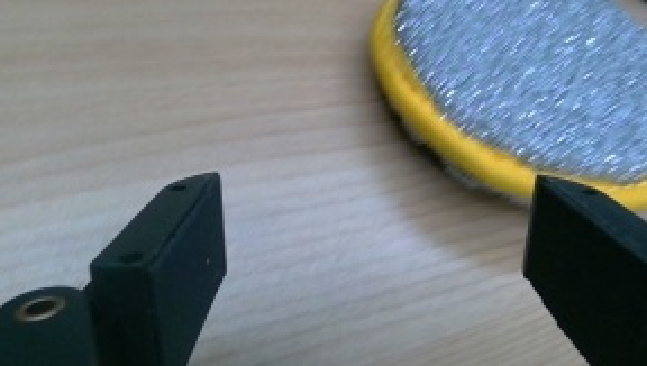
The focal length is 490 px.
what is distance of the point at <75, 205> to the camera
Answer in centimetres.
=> About 13.8 cm
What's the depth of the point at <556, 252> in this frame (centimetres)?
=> About 8.8 cm
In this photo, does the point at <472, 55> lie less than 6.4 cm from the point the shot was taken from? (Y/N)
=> N
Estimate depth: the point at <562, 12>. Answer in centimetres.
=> About 17.7 cm
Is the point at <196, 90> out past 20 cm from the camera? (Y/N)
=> N
